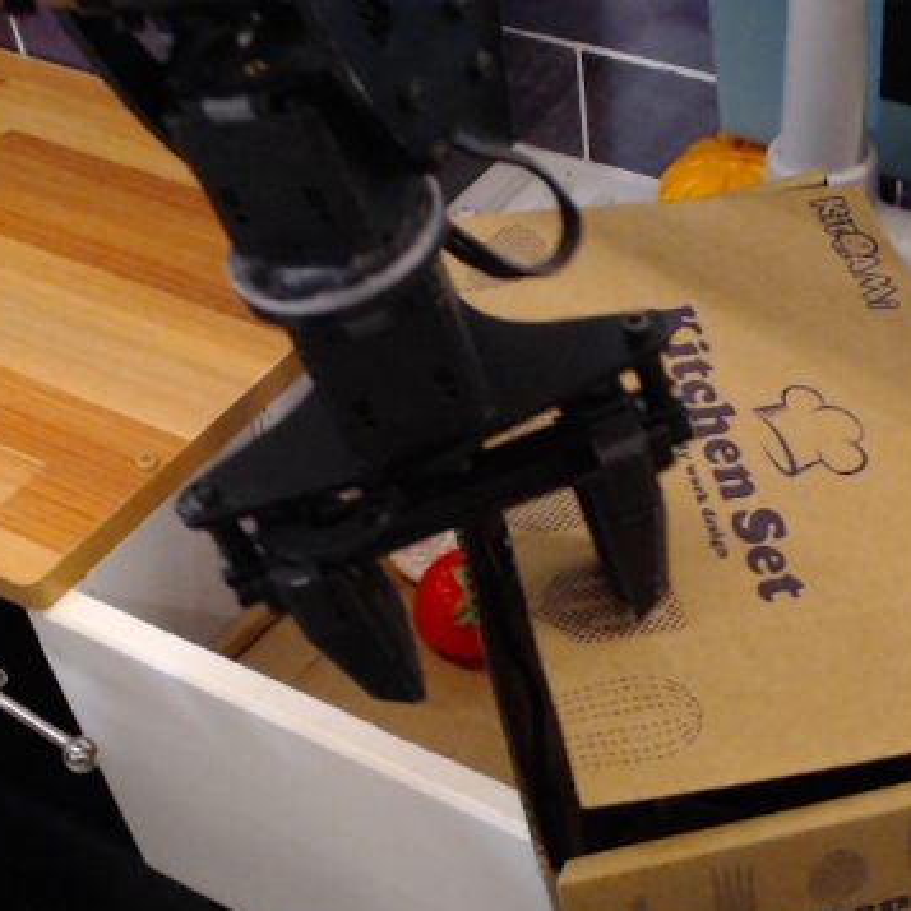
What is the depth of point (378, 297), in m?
0.263
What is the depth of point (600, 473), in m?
0.311
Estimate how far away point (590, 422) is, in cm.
31.3
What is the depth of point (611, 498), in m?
0.317
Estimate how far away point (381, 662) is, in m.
0.335
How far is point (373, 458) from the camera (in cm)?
29.8
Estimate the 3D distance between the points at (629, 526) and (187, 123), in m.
0.120
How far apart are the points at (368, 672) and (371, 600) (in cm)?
1.7
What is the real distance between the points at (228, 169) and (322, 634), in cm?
10.4
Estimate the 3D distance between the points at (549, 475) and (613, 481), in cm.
1.5
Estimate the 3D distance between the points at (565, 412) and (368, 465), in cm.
4.7
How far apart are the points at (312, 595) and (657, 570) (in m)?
0.074
